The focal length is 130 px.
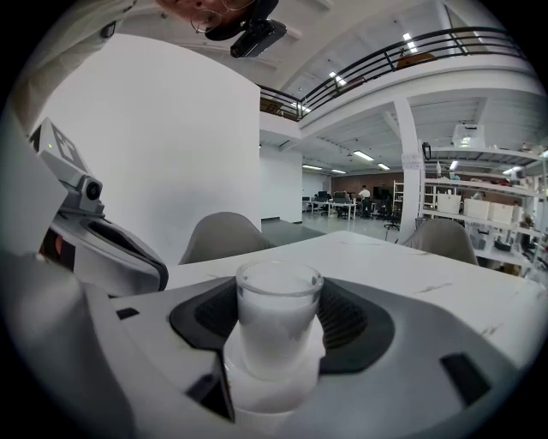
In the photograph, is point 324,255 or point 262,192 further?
point 262,192

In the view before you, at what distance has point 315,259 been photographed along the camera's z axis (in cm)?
29.1

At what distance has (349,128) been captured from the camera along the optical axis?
2.57 metres

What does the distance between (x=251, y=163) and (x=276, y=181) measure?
3.32 meters

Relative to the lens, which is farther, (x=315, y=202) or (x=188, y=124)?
(x=315, y=202)

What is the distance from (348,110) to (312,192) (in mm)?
4007

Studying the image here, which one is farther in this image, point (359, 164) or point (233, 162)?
point (359, 164)

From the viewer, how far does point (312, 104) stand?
273.3cm

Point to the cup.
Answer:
(278, 313)

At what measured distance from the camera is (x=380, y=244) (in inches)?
12.98

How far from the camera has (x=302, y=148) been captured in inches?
168.59

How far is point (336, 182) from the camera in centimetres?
621.9

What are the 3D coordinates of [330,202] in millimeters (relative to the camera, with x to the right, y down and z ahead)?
(2396, -702, 5587)

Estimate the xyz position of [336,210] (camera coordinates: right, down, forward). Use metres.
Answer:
(2.868, -0.381, 5.970)

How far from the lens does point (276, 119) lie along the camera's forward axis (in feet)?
8.70

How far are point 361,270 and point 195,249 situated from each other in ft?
1.86

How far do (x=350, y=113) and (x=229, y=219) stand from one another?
2.72 metres

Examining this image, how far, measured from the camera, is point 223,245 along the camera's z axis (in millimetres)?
557
